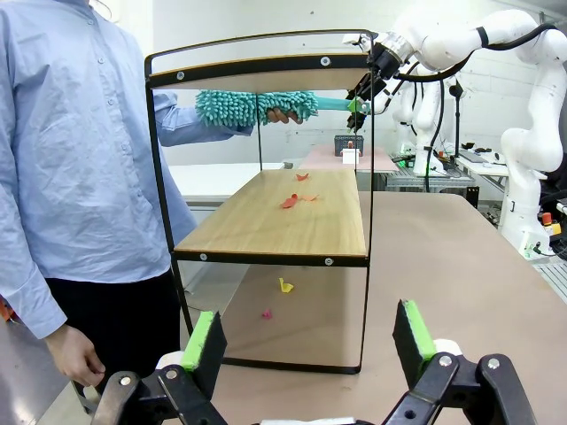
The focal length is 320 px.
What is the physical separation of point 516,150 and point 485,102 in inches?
119.23

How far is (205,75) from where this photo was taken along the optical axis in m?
0.259

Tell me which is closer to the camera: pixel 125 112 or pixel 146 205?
pixel 125 112

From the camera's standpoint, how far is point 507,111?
302.5 centimetres

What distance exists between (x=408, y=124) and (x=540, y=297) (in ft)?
7.780

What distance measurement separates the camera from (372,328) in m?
0.425

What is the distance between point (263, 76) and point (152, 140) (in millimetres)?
123

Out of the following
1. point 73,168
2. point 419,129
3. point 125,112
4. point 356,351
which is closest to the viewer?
point 356,351

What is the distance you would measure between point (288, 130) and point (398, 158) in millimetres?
1530

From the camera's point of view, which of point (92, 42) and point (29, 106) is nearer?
point (29, 106)

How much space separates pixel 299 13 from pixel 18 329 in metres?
3.937

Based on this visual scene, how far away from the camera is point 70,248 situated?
1.463 ft

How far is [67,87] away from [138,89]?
0.617ft

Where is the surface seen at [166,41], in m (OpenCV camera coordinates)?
(-0.764, -1.156, 1.787)

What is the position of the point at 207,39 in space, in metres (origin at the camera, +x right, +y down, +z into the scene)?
(-0.638, -1.498, 2.362)

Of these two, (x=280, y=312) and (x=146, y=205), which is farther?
(x=146, y=205)

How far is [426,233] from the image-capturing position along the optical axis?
0.719m

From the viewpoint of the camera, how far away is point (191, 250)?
327 millimetres

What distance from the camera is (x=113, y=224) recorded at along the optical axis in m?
0.498

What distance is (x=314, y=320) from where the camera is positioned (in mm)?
458

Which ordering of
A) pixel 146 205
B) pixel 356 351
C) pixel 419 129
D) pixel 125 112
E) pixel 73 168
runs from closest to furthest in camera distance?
pixel 356 351, pixel 73 168, pixel 125 112, pixel 146 205, pixel 419 129

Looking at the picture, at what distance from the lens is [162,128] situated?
0.658 metres

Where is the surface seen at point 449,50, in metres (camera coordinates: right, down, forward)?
(0.380, -0.384, 0.596)
